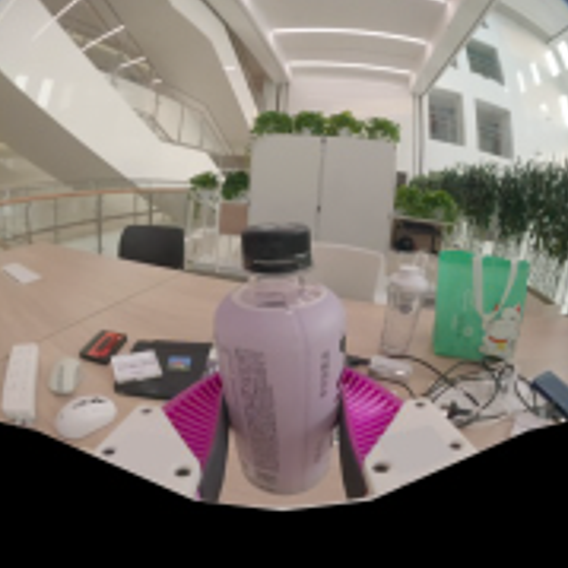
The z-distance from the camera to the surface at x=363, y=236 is 2.77m.
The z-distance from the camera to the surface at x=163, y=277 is 1.02m.
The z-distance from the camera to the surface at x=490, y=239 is 3.10m.
